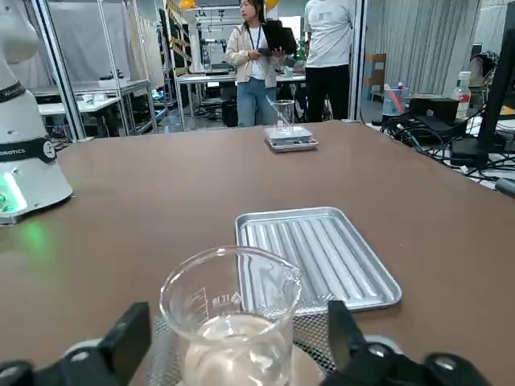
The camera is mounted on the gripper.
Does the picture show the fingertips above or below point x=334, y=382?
above
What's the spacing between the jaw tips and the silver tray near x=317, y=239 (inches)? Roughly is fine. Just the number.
14
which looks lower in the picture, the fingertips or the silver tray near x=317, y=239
the fingertips
